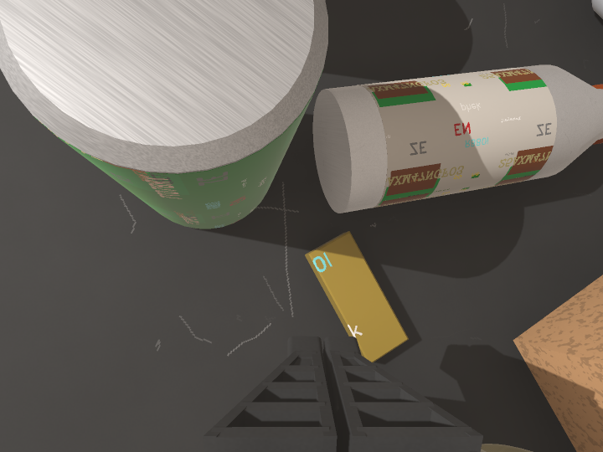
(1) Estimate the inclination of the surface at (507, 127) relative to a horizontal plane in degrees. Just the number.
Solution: 15
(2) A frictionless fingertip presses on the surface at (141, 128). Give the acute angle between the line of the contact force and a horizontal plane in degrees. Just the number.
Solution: 90
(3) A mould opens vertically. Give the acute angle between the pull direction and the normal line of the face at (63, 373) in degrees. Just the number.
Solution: 0
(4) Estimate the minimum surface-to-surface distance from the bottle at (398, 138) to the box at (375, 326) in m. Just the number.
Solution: 0.012
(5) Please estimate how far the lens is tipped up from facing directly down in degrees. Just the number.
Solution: 12
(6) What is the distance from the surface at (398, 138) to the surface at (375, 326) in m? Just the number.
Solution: 0.089
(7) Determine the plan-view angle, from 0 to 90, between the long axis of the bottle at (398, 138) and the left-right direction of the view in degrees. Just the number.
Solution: 11
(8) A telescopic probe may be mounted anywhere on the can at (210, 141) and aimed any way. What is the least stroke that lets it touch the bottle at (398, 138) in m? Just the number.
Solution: 0.022
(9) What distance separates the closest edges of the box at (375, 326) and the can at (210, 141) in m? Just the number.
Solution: 0.034
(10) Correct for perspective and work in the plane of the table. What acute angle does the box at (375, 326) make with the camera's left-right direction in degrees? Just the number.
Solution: 61
